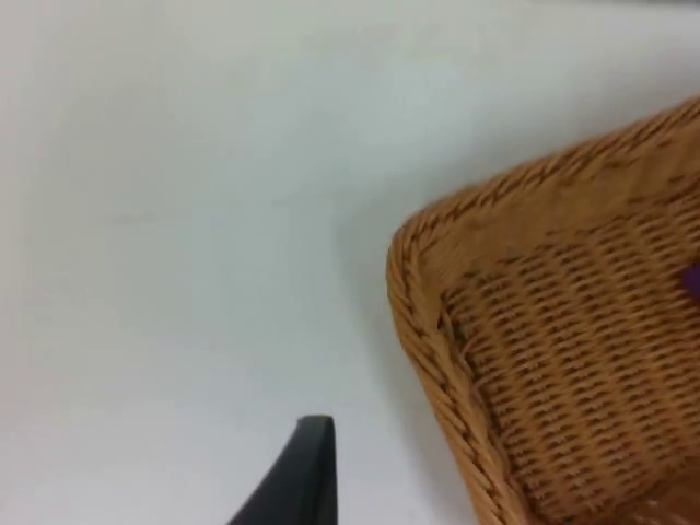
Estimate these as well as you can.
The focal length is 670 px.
I need to know which of the spot at column 453, row 388 and the spot at column 223, row 422 is farther from the camera. The spot at column 223, row 422
distance camera the spot at column 118, row 312 Approximately 13.4 inches
depth check: the spot at column 403, row 263 vs the spot at column 556, row 381, which is farther The spot at column 556, row 381
What is the distance between the camera and the spot at column 54, row 279? Approximately 13.4 inches
what is distance of the spot at column 11, row 395 to the camera Approximately 12.9 inches
